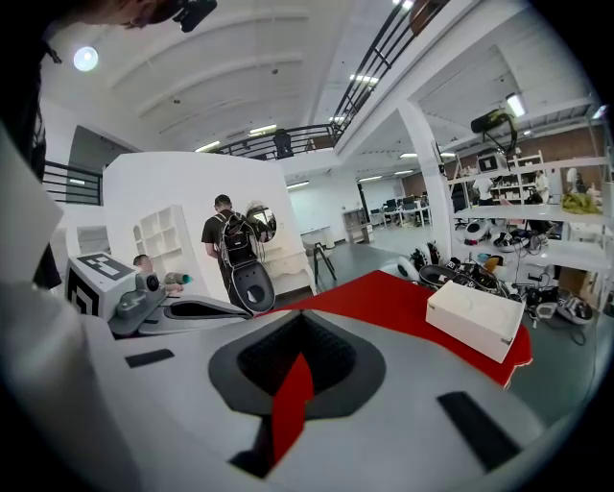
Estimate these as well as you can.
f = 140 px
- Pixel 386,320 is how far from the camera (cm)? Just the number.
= 40.2
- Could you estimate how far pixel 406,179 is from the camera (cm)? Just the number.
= 552.0
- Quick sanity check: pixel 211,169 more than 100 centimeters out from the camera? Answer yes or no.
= yes
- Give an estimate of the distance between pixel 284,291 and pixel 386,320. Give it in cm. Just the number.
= 193.6
